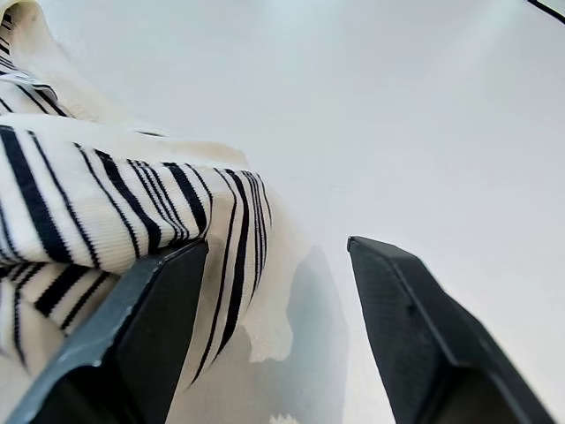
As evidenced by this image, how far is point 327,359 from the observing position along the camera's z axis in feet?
0.375

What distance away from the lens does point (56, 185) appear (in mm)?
70

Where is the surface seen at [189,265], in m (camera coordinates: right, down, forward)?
(-0.028, 0.012, 0.083)

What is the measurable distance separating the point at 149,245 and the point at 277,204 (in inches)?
3.07

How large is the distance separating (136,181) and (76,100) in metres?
0.138

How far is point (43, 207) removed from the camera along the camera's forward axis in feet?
0.218

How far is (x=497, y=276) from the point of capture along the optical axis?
0.427 feet

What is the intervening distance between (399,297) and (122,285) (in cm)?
6.6

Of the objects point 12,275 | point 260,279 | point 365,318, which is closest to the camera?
point 12,275

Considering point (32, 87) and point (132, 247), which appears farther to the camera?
point (32, 87)

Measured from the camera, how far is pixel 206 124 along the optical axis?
0.551ft

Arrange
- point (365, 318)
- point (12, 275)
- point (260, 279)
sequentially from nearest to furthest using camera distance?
point (12, 275) < point (365, 318) < point (260, 279)

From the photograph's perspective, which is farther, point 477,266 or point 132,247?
point 477,266

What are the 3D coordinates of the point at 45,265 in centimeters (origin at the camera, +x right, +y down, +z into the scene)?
(-5.8, 0.9, 6.6)

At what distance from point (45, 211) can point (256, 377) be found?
91 millimetres

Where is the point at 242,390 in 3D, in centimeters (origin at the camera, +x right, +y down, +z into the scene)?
(-1.5, 6.4, 10.5)

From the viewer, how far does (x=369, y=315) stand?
0.283ft

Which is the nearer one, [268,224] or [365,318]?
[365,318]

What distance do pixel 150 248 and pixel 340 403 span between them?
9.3cm

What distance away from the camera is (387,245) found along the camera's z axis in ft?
0.282

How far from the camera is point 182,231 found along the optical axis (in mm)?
87

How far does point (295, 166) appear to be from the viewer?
0.523ft
